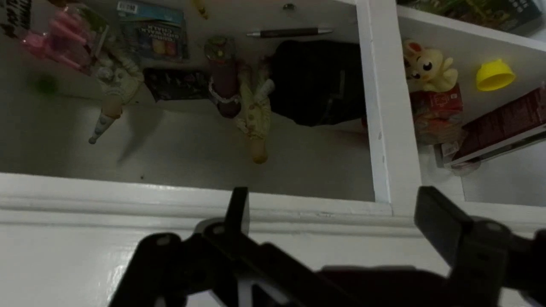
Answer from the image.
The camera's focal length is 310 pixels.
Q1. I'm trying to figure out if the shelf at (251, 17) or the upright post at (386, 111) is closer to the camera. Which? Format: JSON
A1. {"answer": "upright post"}

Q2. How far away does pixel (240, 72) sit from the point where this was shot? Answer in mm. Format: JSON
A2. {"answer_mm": 563}

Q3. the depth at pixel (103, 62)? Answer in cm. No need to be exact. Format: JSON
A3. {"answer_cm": 51}

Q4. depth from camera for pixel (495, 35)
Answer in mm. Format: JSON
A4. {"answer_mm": 505}

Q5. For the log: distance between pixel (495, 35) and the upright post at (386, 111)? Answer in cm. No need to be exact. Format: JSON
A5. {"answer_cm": 30}

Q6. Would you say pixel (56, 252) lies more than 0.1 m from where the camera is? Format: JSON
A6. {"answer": true}

